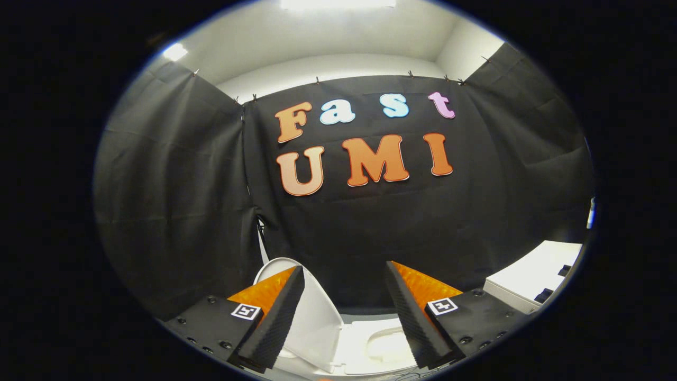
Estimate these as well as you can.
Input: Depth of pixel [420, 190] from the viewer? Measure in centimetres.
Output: 97.5
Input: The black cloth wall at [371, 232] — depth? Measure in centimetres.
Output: 100.0
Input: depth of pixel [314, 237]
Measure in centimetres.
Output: 106.2
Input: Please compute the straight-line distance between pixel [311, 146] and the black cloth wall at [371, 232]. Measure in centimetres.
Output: 71.9
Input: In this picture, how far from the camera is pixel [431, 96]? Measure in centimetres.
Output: 100.1
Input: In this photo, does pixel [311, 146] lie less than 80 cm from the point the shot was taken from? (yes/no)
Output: No
